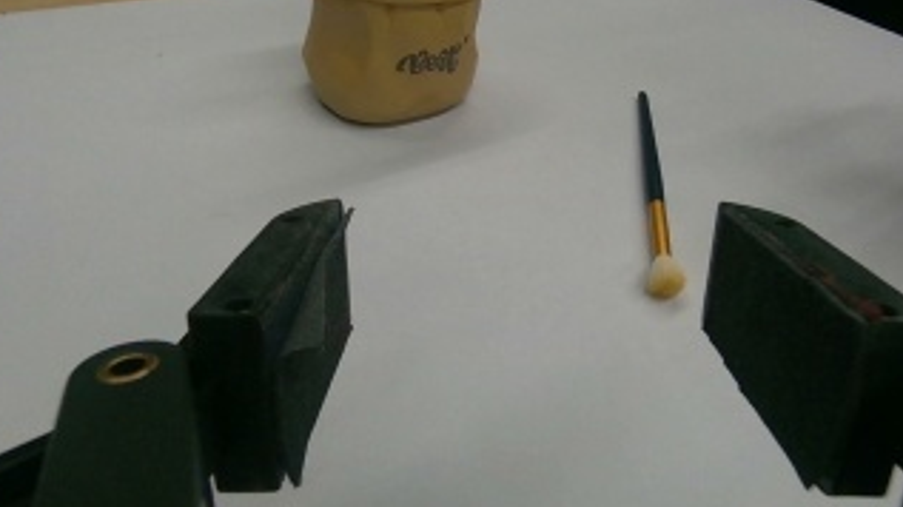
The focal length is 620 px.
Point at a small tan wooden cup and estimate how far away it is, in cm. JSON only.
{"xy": [391, 46], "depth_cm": 26.8}
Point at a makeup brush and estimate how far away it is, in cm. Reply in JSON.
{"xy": [665, 280], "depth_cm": 22.5}
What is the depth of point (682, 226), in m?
0.268
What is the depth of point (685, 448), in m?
0.180
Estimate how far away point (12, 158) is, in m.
0.239
